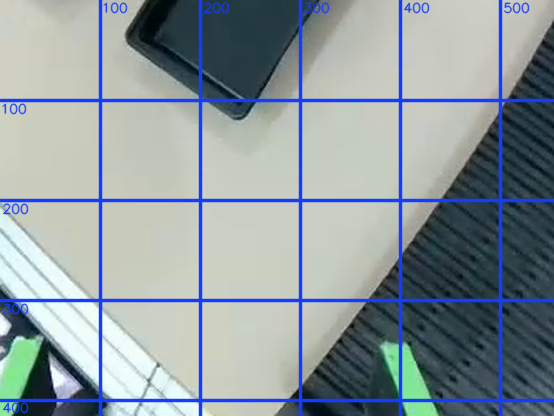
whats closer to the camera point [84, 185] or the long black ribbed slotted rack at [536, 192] the long black ribbed slotted rack at [536, 192]
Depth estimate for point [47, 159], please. about 570 mm
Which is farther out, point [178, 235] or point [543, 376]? point [178, 235]
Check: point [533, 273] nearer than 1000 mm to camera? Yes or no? yes
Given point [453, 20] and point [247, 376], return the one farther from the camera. point [247, 376]
